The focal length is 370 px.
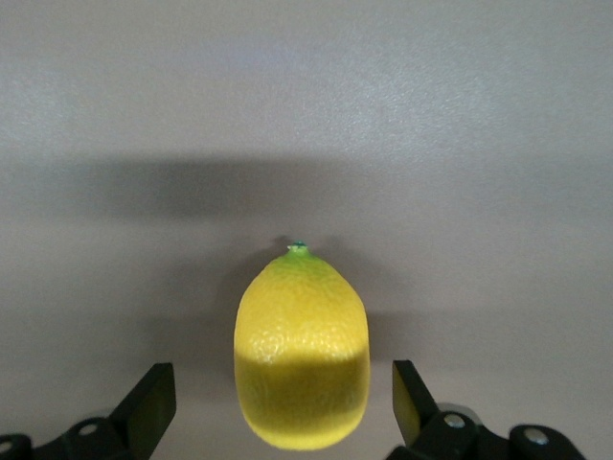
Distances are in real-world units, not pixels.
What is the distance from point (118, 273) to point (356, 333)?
125 mm

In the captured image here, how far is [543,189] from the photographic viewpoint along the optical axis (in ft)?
0.578

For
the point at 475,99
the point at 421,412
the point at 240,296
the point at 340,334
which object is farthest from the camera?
the point at 240,296

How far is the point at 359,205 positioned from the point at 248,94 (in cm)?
7.3

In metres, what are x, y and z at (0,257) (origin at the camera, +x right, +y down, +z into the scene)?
(-0.158, 0.013, 0.188)

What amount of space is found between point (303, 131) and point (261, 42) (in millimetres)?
43

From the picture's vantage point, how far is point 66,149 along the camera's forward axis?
0.175 m

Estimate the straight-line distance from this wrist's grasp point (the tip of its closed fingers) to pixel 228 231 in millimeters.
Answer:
69

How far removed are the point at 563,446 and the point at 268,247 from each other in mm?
133

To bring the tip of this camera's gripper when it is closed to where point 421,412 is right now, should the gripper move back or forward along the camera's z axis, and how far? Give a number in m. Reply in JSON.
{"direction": "back", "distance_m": 0.050}

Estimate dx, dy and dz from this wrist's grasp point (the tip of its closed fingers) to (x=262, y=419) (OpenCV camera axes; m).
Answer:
(-0.007, 0.013, -0.021)

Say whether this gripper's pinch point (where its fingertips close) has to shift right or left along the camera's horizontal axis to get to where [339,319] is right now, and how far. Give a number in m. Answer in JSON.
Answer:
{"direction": "right", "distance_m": 0.023}

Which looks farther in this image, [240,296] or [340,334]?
[240,296]

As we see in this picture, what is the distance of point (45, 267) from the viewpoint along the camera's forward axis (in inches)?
7.44

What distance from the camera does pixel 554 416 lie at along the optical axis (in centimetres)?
20.5

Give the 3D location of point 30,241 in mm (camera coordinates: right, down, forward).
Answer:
(-141, 5, 186)

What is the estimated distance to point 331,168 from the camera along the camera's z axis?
17.6 cm

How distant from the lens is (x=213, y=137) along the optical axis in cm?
17.3

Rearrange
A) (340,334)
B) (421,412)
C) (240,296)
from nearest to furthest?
(421,412), (340,334), (240,296)

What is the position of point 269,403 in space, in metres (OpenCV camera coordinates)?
(-0.015, 0.066, 0.141)

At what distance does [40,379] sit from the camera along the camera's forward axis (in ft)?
0.670

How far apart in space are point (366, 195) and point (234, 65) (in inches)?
3.33

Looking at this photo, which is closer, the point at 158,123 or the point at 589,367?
the point at 158,123

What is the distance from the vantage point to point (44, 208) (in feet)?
0.597

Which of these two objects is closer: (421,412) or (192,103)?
(421,412)

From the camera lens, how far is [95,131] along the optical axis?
173 millimetres

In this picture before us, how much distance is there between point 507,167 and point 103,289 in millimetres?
210
